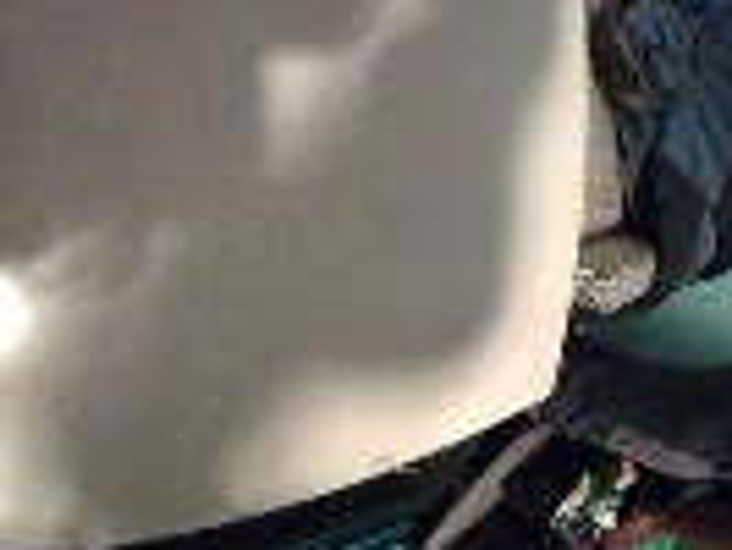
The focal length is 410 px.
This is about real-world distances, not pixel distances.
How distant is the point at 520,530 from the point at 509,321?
84.4cm

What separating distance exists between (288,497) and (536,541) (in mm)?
863

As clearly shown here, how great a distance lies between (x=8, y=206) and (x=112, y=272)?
0.133 ft

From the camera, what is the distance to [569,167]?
0.245 metres

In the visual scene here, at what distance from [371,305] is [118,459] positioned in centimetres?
12.3

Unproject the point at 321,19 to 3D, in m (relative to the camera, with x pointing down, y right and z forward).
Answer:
(-0.095, -0.013, 0.138)

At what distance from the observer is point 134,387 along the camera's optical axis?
131mm

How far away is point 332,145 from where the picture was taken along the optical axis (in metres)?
0.153

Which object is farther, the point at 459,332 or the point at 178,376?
the point at 459,332

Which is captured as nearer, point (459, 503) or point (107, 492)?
point (107, 492)

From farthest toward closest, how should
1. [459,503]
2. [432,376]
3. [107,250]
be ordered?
[459,503], [432,376], [107,250]

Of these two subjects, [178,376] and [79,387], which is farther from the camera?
[178,376]

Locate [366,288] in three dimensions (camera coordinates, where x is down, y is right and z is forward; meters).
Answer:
(0.006, 0.000, 0.178)

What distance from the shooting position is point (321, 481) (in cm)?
19.4

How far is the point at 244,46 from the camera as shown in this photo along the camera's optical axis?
12.5 cm

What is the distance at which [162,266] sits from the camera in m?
0.127

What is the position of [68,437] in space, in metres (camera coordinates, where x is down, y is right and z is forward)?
(0.062, -0.105, 0.120)

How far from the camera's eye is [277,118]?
0.138 metres

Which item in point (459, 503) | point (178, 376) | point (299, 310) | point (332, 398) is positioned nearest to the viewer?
point (178, 376)

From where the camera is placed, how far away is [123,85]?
10.6cm

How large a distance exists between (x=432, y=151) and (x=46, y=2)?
159 mm

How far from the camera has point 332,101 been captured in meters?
0.149

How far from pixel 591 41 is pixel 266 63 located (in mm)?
931
